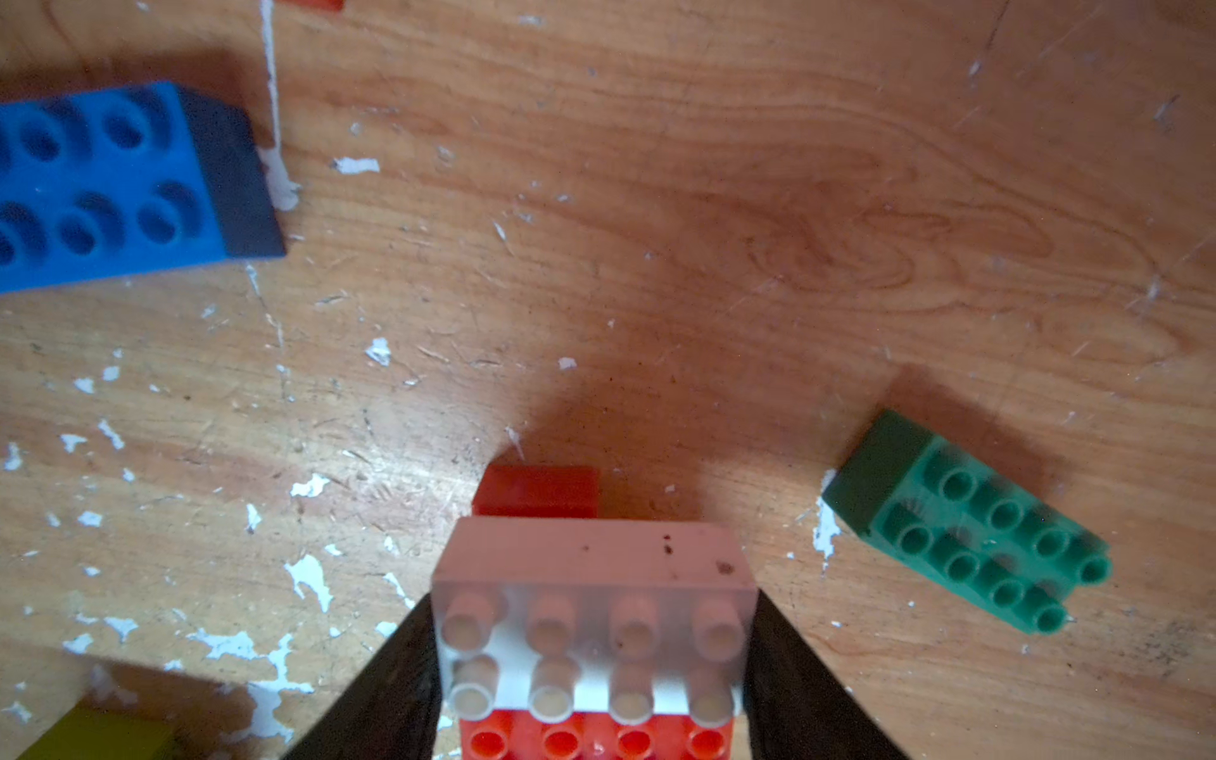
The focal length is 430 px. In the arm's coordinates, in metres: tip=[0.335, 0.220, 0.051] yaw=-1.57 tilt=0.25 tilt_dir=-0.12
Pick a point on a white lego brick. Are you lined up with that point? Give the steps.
White lego brick: at (593, 612)
Spot straight below the gripper: (598, 614)
Error right in the picture ≈ -0.002 m
Error up in the picture ≈ 0.010 m
Picture right, in the arm's axes = (cos(yaw), sin(yaw)) = (cos(-1.57), sin(-1.57)) = (0.001, -1.000)
Picture up, in the arm's axes = (-sin(yaw), cos(yaw)) = (1.000, 0.001)
Move = error right × picture right + error up × picture up = -0.002 × (0.001, -1.000) + 0.010 × (1.000, 0.001) = (0.010, 0.002) m
Goal = tip + move = (0.335, 0.220) + (0.010, 0.002) = (0.345, 0.222) m
Length of the move = √(0.010² + 0.002²) = 0.010 m
Lined up (within 0.02 m)? 0.010 < 0.02, so yes
